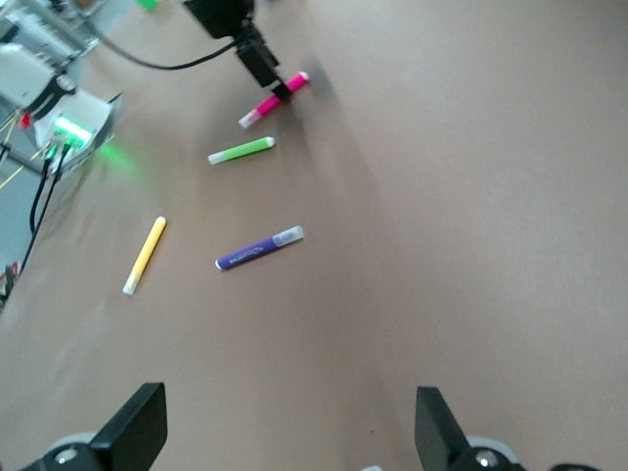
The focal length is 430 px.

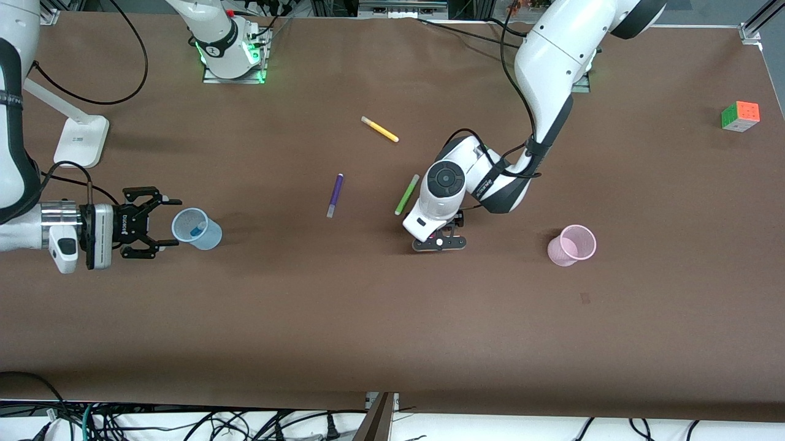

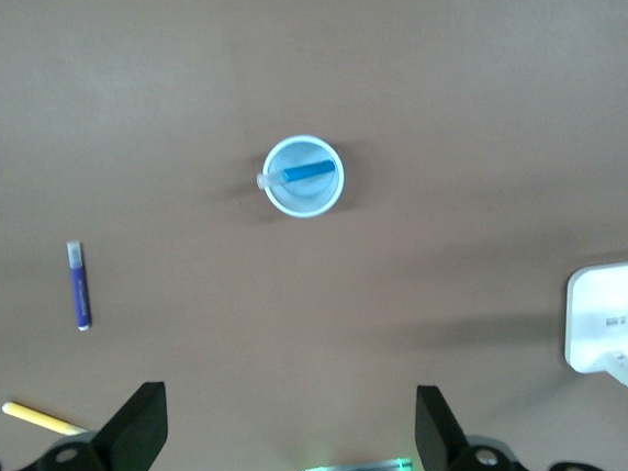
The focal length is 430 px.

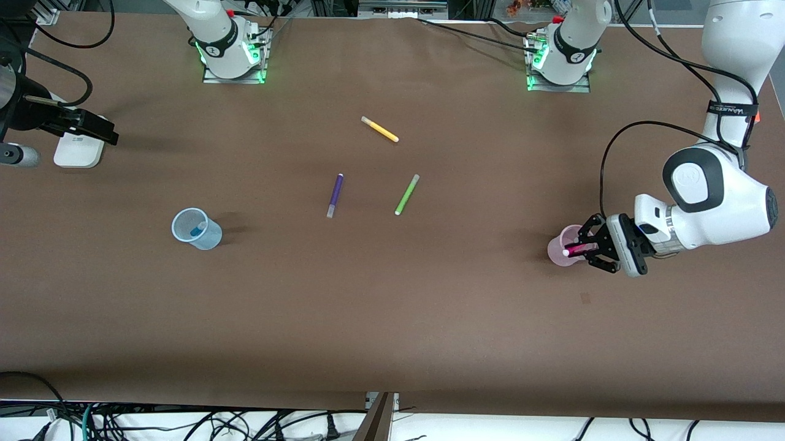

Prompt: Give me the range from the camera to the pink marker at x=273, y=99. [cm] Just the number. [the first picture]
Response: 67.2

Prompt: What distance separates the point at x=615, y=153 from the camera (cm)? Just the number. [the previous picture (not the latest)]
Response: 55.5

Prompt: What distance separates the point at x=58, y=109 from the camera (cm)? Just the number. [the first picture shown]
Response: 101.4

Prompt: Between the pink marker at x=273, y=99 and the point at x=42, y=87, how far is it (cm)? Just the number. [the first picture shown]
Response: 64.2

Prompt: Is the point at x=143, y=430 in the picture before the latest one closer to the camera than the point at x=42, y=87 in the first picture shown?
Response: yes

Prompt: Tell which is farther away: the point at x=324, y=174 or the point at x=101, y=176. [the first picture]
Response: point at x=101, y=176

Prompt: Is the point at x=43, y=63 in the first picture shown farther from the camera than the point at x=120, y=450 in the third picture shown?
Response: yes

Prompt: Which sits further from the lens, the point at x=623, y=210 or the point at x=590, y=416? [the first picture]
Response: point at x=623, y=210

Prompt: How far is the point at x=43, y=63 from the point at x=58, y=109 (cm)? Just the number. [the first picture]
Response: 10.6

